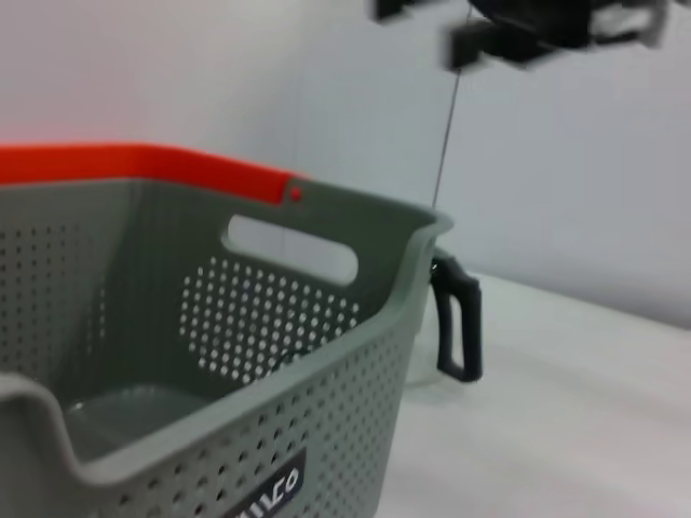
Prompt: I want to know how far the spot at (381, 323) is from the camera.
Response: 0.306 m.

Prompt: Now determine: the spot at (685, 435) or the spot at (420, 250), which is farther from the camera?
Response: The spot at (685, 435).

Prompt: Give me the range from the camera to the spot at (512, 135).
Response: 0.947 m.

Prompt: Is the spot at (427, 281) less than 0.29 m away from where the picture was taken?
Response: No.

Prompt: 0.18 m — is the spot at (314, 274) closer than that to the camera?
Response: No.

